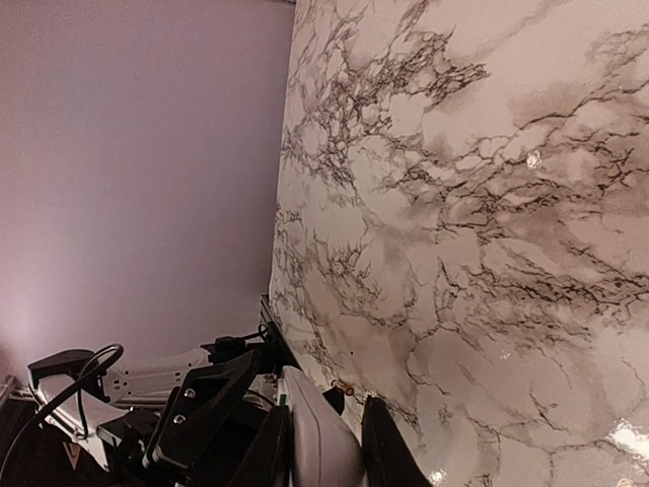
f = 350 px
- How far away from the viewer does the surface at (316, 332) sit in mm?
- 473 mm
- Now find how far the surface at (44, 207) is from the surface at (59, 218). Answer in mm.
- 47 mm
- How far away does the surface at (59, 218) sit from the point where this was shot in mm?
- 636 mm
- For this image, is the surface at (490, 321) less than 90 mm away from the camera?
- no
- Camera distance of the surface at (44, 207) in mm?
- 618 mm
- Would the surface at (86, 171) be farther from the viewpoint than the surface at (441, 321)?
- yes
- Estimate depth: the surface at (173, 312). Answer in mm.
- 770 mm
